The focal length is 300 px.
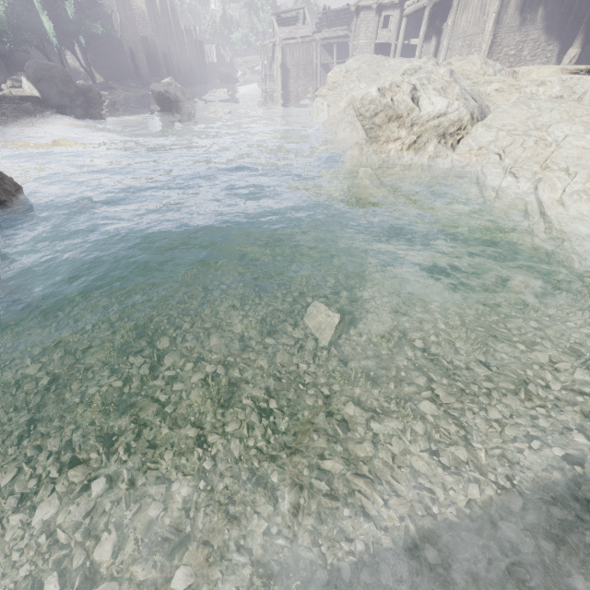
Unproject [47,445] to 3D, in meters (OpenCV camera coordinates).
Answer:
(-3.10, 1.89, 3.70)

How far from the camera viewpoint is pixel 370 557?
2596mm

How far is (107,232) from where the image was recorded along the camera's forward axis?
8695 mm

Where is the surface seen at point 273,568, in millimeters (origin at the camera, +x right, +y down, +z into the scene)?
(-191, 2412, 2604)

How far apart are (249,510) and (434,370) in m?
2.90

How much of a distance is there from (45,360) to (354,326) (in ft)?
16.7

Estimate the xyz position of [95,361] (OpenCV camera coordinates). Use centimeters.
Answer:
(-318, 106, 470)

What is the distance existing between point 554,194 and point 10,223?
13.0 metres

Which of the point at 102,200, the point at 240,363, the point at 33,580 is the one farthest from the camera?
the point at 102,200

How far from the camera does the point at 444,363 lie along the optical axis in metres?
4.21

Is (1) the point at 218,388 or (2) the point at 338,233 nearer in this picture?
(1) the point at 218,388

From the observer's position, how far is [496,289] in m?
5.88

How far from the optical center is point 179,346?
4.77 metres

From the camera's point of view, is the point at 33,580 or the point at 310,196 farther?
the point at 310,196

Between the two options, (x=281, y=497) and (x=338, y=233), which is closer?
(x=281, y=497)

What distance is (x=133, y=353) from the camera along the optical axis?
15.5ft

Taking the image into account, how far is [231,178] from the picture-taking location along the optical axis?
1302cm

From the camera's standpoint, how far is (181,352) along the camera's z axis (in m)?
4.69

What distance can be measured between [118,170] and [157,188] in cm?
364

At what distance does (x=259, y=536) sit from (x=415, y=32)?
41.7 meters

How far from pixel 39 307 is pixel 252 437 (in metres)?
5.36

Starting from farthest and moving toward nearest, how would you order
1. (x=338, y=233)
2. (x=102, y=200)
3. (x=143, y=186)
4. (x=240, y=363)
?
(x=143, y=186) → (x=102, y=200) → (x=338, y=233) → (x=240, y=363)

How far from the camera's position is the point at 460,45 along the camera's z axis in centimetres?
2103
